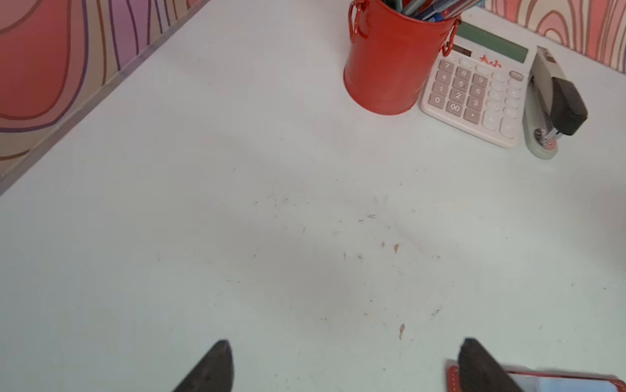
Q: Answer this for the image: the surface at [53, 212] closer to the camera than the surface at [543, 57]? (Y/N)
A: Y
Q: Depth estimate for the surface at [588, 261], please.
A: Its depth is about 31.1 centimeters.
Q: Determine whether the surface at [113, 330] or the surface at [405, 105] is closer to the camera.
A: Going with the surface at [113, 330].
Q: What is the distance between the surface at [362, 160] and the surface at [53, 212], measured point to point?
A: roughly 25.9 centimeters
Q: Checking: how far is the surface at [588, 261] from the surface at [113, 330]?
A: I'd say 41.4 centimeters.
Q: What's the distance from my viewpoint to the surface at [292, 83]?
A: 36.6 centimeters.
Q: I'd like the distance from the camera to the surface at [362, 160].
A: 33.2 centimeters.
